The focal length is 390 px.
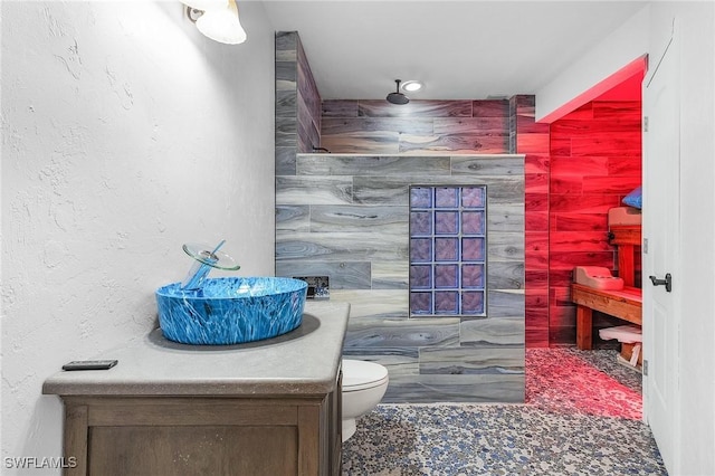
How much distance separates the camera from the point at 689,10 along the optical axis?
5.33 feet

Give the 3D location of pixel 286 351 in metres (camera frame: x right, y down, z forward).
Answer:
(-0.17, 0.26, 0.91)

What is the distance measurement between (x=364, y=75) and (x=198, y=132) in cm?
228

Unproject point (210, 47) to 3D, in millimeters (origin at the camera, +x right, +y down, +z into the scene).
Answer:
(-562, -729, 1502)

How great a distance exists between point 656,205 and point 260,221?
2.15 metres

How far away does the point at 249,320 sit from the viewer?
97cm

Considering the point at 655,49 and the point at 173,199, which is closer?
the point at 173,199

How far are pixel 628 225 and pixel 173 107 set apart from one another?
393cm

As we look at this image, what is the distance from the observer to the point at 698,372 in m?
1.49

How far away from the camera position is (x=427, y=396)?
8.70ft

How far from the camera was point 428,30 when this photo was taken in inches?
102

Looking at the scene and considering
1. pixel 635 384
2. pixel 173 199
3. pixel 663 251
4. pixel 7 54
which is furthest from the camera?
pixel 635 384

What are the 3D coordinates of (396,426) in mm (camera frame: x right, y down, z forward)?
(231, 1127, 2350)

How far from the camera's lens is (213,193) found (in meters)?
1.55

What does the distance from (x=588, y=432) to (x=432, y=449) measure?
0.94 metres

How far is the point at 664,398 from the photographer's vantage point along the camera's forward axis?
6.38ft

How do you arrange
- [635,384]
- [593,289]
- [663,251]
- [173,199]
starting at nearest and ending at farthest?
[173,199] < [663,251] < [635,384] < [593,289]

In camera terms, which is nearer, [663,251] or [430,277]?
[663,251]

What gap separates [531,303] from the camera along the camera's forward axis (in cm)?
378

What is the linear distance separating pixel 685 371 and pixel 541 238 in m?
2.22

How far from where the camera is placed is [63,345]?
0.79 metres

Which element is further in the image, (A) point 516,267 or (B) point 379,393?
(A) point 516,267

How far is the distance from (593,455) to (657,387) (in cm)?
50
